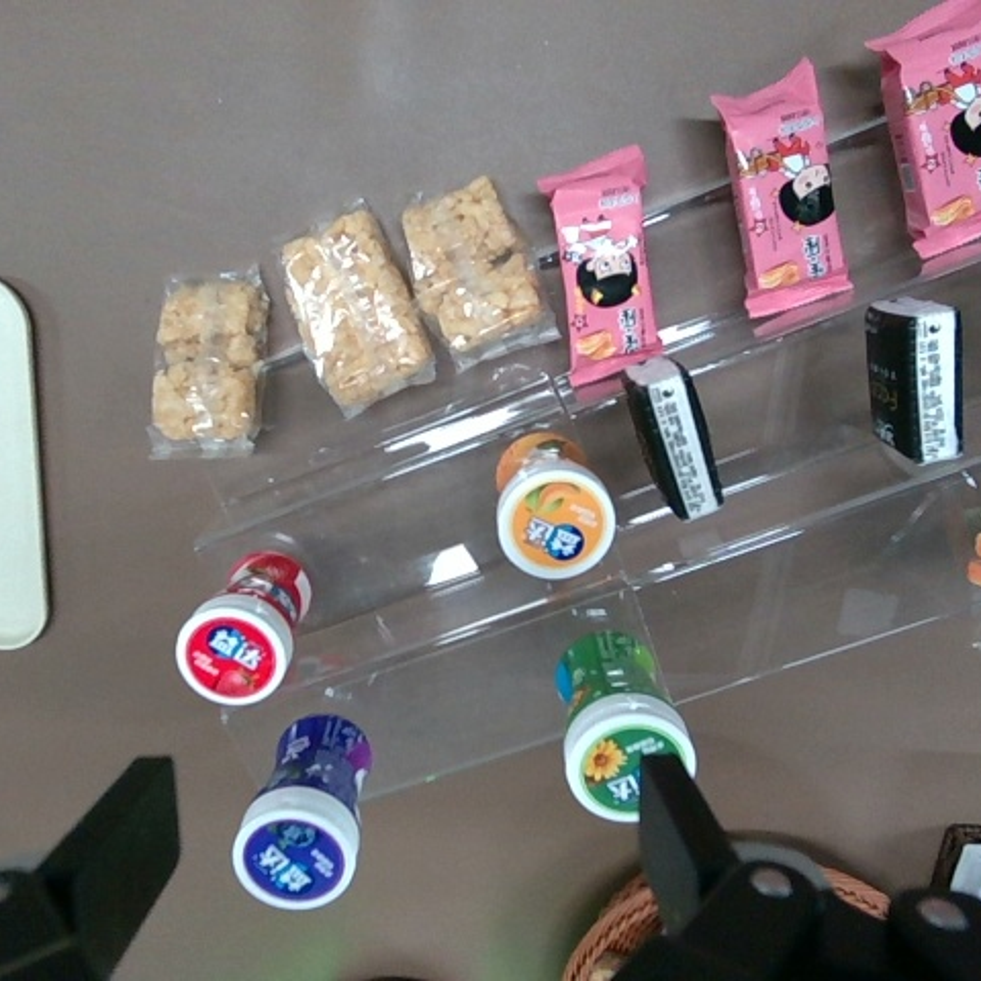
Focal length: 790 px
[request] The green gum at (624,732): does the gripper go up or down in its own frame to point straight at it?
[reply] Move down.
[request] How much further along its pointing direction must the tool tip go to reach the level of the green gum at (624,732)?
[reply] Around 0.166m to go.
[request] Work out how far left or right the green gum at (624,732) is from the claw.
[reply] From here, 0.075m right.
